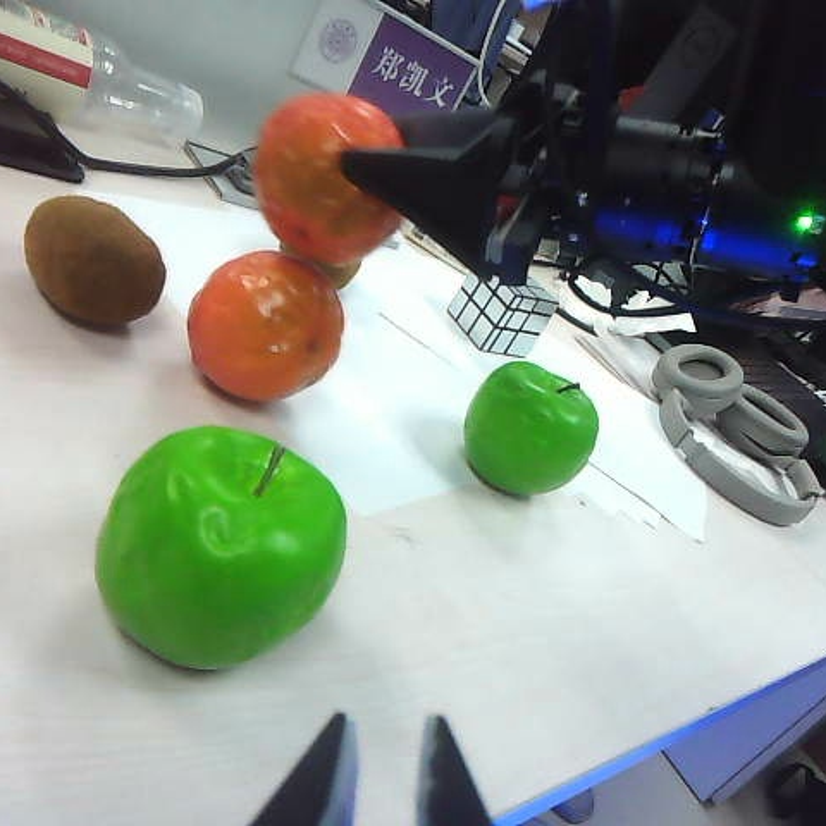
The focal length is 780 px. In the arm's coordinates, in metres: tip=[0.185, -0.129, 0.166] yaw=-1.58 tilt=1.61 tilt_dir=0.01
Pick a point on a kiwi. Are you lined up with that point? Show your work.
Kiwi: at (97, 267)
Where the gripper would land if lowered straight down: below the picture
Offset right in the picture ≈ -0.138 m
Offset up in the picture ≈ 0.294 m
Picture right, in the arm's axes = (cos(yaw), sin(yaw)) = (cos(-1.58), sin(-1.58)) = (-0.009, -1.000)
Picture up, in the arm's axes = (-sin(yaw), cos(yaw)) = (1.000, -0.009)
Move = offset right · picture right + offset up · picture up = -0.138 · (-0.009, -1.000) + 0.294 · (1.000, -0.009) = (0.295, 0.135) m
Target = tip + move = (0.185, -0.129) + (0.295, 0.135) = (0.480, 0.006) m
Length of the move = √(0.295² + 0.135²) = 0.324 m
Lined up (within 0.02 m)? 0.324 ≥ 0.02, so no
